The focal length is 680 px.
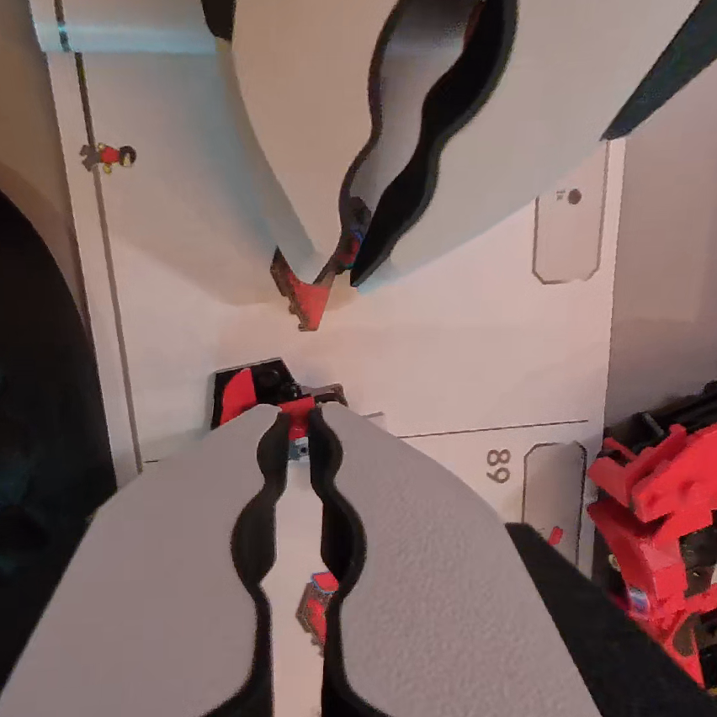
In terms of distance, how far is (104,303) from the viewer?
0.15 m

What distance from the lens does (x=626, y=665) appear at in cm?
7.2

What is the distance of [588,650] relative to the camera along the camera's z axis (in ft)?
0.24

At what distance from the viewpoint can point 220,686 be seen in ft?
0.22

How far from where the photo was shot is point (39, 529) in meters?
0.14

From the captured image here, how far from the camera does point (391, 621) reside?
0.08 meters

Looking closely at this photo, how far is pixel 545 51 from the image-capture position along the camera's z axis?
0.355 feet
